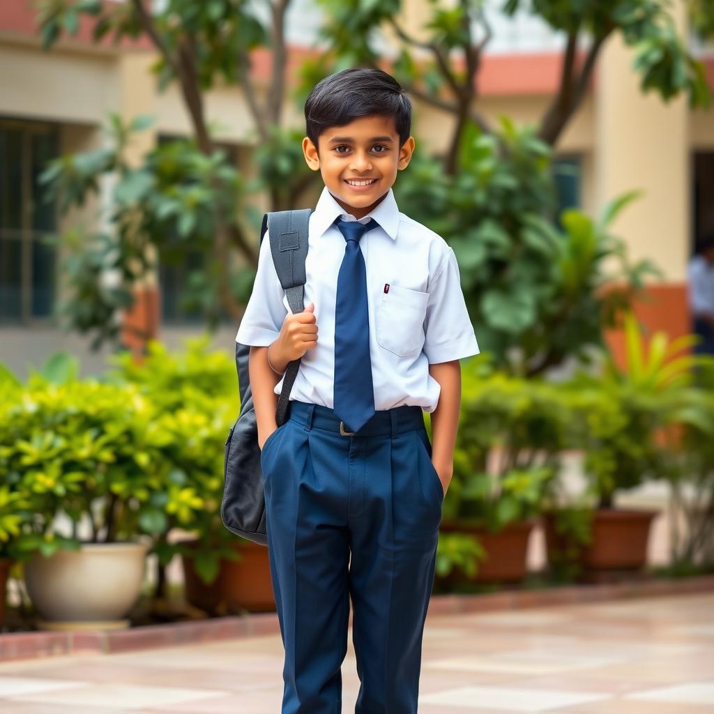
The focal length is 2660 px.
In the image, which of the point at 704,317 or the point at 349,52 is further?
the point at 704,317

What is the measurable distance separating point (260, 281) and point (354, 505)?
624mm

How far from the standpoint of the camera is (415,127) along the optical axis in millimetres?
25111

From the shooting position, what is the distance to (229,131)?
27520 mm

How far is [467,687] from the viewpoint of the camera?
9616mm

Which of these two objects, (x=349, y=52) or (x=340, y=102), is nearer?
(x=340, y=102)

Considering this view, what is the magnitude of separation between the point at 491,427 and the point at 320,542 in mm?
8119

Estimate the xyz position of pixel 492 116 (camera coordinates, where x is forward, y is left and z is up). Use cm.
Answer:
(3117, -159, 282)

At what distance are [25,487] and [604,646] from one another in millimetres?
2638

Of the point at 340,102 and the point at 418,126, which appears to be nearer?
the point at 340,102

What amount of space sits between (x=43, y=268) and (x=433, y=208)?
34.0ft

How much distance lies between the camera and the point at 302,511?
226 inches

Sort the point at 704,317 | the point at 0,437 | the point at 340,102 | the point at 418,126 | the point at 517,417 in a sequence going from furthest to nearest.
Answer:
the point at 418,126
the point at 704,317
the point at 517,417
the point at 0,437
the point at 340,102

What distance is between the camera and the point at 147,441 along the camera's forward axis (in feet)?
37.2

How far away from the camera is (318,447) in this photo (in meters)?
5.74

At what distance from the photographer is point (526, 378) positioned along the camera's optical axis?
16.4 m

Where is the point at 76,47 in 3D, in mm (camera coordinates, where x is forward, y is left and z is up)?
(24281, 2563, 2831)

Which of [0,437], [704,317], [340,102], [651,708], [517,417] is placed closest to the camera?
[340,102]

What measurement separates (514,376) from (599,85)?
1248cm

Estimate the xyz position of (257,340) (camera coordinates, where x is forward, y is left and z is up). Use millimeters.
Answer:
(6050, 226, 37)

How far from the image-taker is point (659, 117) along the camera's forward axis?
27139 millimetres

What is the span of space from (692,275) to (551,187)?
29.1 ft

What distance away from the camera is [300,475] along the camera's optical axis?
18.8 ft
